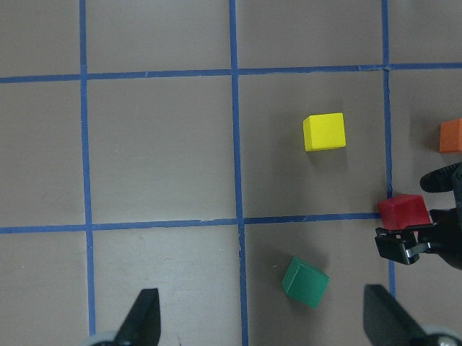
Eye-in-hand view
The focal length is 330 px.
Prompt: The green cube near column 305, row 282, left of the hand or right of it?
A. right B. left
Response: A

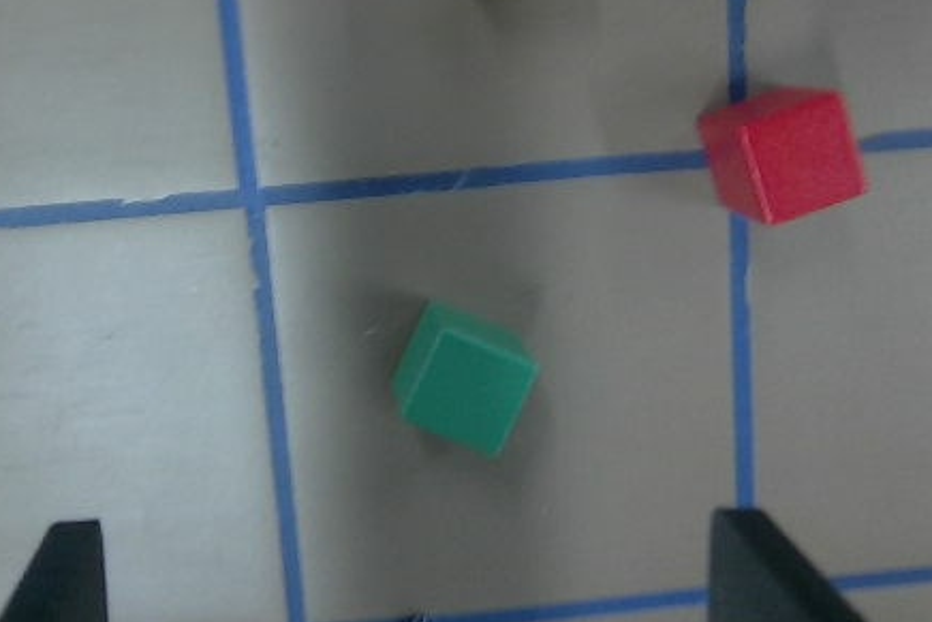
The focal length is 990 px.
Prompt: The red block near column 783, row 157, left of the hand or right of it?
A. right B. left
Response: A

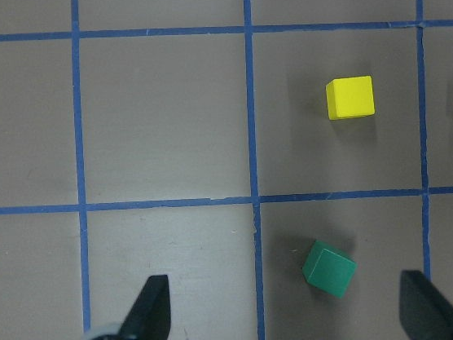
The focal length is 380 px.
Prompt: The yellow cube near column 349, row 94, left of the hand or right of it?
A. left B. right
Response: B

